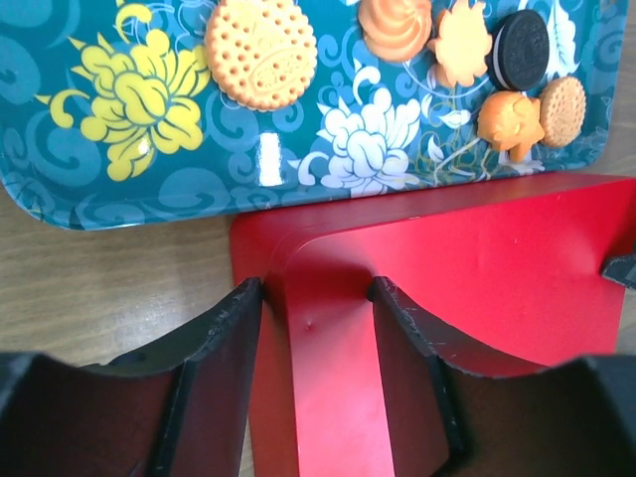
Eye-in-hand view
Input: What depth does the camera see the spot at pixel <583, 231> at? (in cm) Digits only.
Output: 22.2
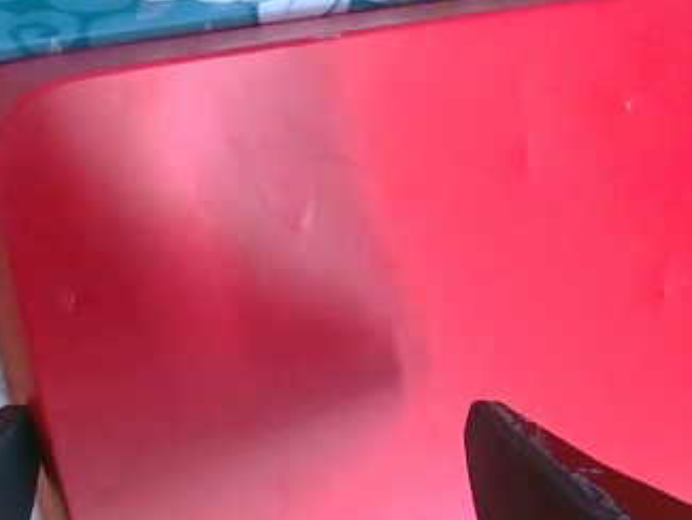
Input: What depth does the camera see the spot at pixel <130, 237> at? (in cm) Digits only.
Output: 12.8
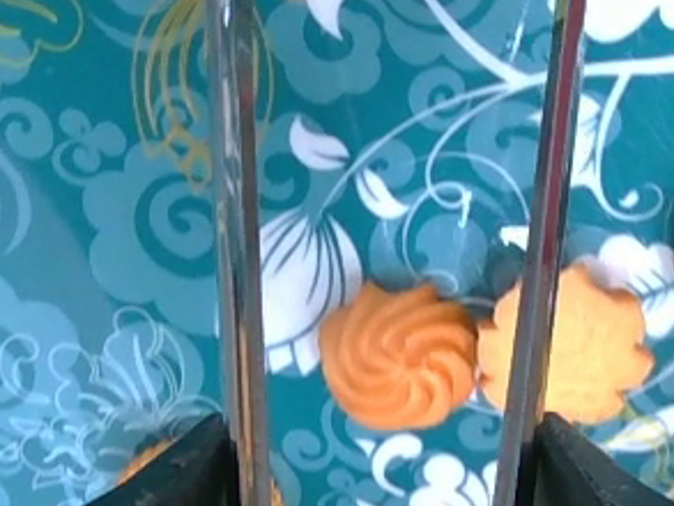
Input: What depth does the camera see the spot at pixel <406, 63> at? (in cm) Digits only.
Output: 20.9
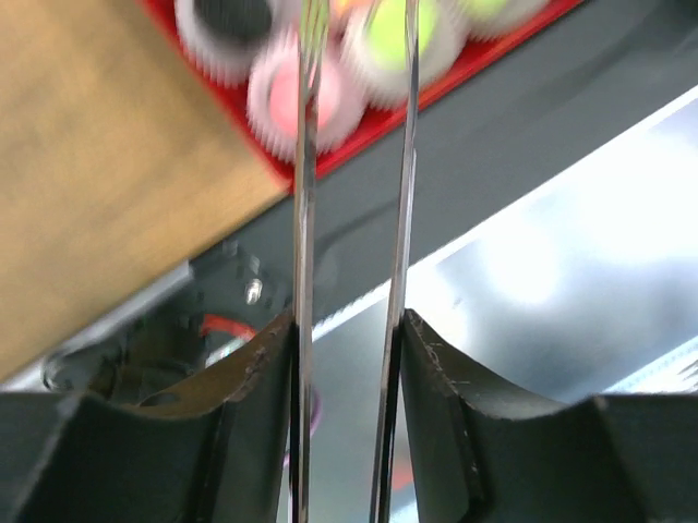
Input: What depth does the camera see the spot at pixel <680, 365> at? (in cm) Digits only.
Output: 57.8
